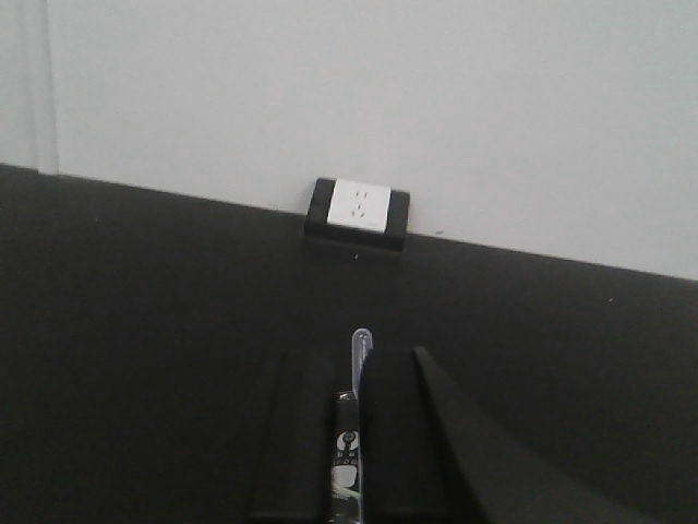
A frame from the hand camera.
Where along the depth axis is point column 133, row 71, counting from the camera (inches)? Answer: 32.0
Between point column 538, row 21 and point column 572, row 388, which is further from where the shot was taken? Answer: point column 538, row 21
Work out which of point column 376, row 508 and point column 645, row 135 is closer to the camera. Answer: point column 376, row 508
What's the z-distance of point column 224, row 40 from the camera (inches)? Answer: 30.9
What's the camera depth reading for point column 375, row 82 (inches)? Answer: 31.0
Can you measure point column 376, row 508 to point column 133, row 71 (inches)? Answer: 33.9
